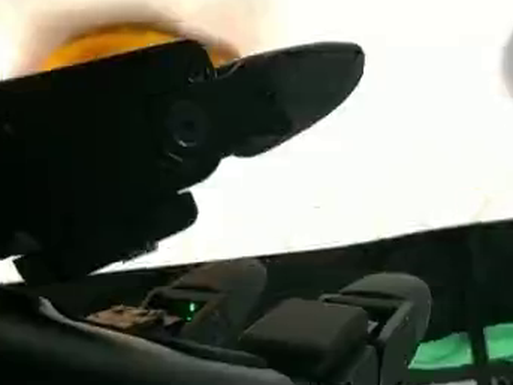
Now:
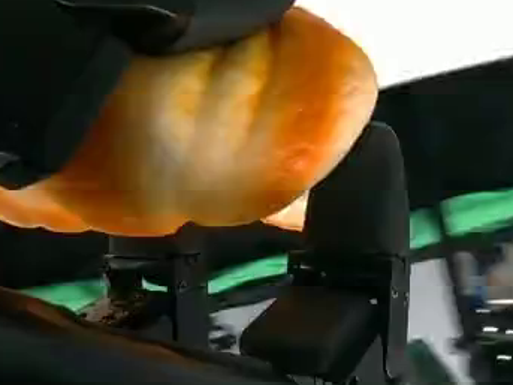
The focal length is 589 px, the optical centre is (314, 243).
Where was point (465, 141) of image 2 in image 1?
[508, 276]
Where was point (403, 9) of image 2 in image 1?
[473, 175]
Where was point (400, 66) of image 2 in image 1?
[463, 212]
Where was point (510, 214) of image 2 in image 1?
out of view
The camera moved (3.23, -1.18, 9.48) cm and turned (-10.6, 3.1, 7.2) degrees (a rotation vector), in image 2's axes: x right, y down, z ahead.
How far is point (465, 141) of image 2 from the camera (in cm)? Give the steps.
In image 1: (508, 276)
Lens distortion: small
With the camera's turn undone = (508, 276) rotated by (10.6, -3.1, -7.2) degrees = (471, 145)
Shift in x = 471 - 465 = 6 px, too small to triangulate
Estimated depth ~ 78.1 cm
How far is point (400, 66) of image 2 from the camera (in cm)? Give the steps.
In image 1: (463, 212)
Lens distortion: small
With the camera's turn undone = (463, 212) rotated by (10.6, -3.1, -7.2) degrees = (421, 85)
Shift in x = 421 - 400 = 21 px
Pixels from centre = 421 - 314 = 107 px
Depth = (focal length * move right - pixels from centre * move ahead) / shift = (589 * 3.23 - 107 * 9.48) / 21 = (1902.47 - 1014.36) / 21 = 888.11 / 21 = 42.3 cm
